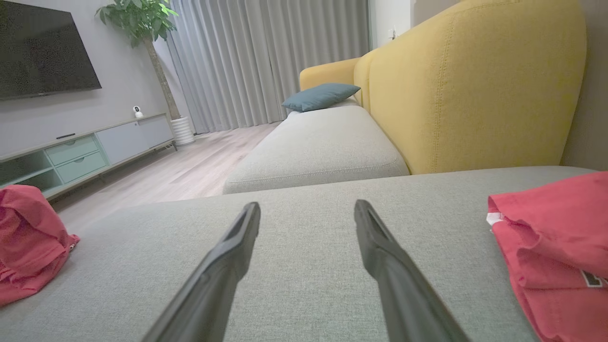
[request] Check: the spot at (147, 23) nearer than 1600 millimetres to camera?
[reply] No.
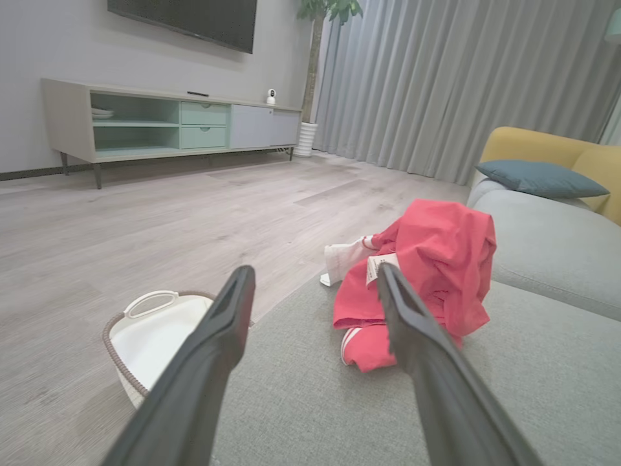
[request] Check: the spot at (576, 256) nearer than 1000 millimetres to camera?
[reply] Yes.
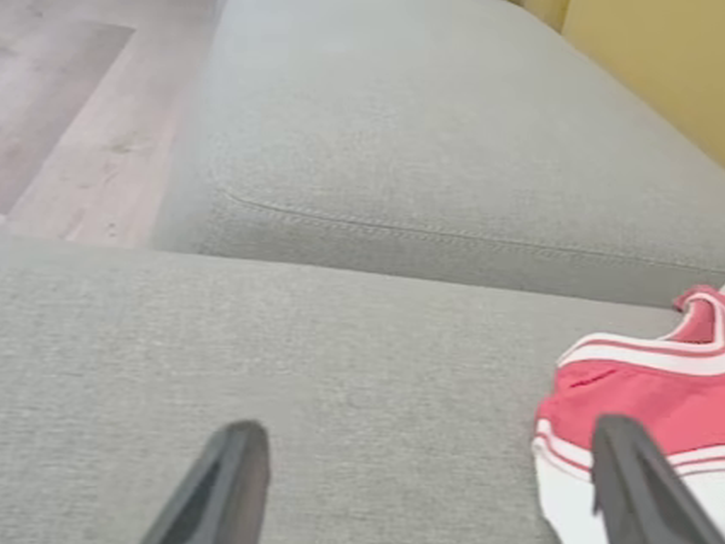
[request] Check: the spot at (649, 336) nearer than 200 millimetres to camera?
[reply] No.
